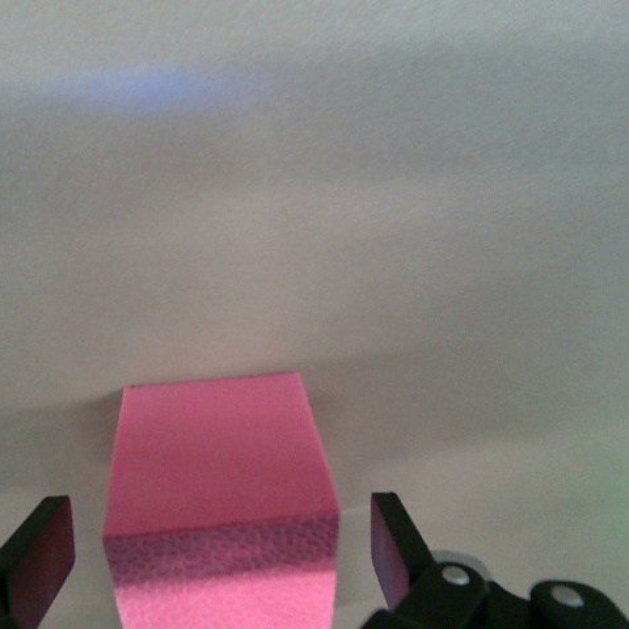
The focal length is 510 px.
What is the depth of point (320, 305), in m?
0.17
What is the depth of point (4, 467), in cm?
18.3
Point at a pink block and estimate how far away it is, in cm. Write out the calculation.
Location: (220, 533)
Endpoints: (109, 501), (336, 501)
Apparent span = 336 − 109 = 227 px
Real span ≈ 5.8 cm
Distance from the camera = focal length × real span / apparent span = 510 × 5.8 / 227 = 13.0 cm
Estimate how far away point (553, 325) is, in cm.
18.3
